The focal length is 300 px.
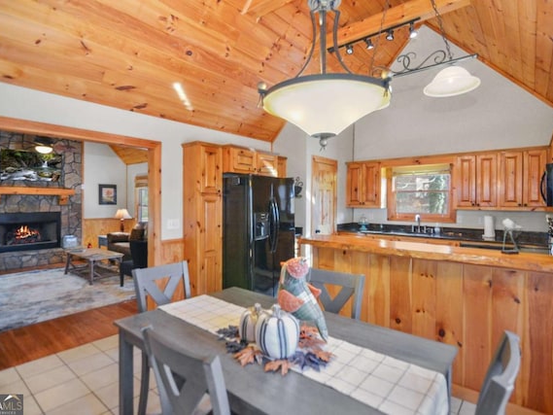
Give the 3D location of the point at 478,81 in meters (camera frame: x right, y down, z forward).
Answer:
(1.45, -0.91, 2.20)

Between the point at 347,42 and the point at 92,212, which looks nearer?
the point at 347,42

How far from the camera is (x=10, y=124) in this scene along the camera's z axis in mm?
2491

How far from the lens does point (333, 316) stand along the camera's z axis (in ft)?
5.68

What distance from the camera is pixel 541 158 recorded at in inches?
154

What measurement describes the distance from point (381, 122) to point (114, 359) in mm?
5083

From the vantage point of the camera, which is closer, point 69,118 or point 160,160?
point 69,118

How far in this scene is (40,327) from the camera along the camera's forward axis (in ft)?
11.1

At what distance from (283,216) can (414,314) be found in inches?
86.8

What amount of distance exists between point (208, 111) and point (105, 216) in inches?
220

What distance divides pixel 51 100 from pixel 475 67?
5.29 meters

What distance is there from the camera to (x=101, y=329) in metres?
3.31

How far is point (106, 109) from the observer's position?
3.09m

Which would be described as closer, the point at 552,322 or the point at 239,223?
the point at 552,322

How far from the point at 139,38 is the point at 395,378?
3.04 meters

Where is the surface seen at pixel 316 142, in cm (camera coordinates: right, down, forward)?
(63, -104, 481)

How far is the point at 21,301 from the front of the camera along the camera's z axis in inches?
166

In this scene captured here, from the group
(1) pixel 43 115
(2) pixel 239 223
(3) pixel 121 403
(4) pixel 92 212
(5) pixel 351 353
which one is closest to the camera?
(5) pixel 351 353

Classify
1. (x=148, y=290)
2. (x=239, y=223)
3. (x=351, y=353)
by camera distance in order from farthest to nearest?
(x=239, y=223) > (x=148, y=290) > (x=351, y=353)

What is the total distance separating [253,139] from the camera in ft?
15.5

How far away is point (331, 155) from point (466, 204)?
2144 mm

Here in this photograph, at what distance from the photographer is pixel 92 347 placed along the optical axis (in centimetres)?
293

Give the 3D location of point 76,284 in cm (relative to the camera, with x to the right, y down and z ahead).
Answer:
(-339, 130, 507)
